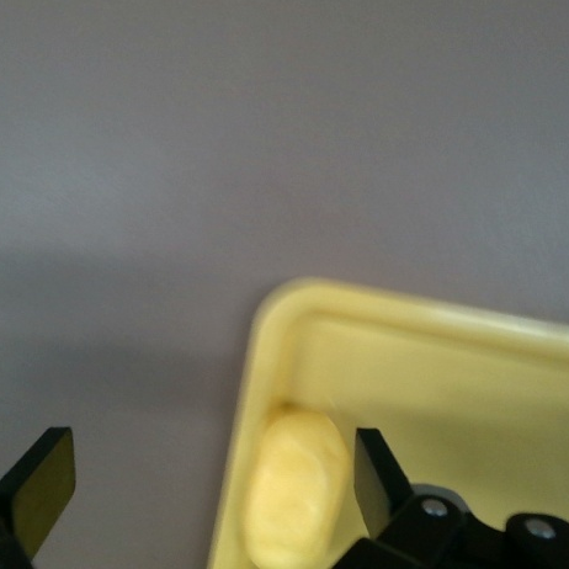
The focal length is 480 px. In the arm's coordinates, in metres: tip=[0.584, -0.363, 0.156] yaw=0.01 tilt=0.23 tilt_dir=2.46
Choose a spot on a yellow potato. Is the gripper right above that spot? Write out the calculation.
Yellow potato: at (299, 473)
Spot straight below the gripper: (268, 389)
Error right in the picture ~ 0.020 m
Error up in the picture ~ -0.044 m
Picture right, in the arm's axes = (cos(yaw), sin(yaw)) = (cos(0.01), sin(0.01)) = (1.000, 0.010)
Picture up, in the arm's axes = (-sin(yaw), cos(yaw)) = (-0.010, 1.000)
Move = error right * picture right + error up * picture up = 0.020 * (1.000, 0.010) + (-0.044) * (-0.010, 1.000) = (0.020, -0.044) m
Goal = tip + move = (0.584, -0.363) + (0.020, -0.044) = (0.604, -0.407) m
Distance to move = sqrt(0.020**2 + (-0.044)**2) = 0.048 m
Lined up (within 0.02 m)? 0.048 >= 0.02, so no
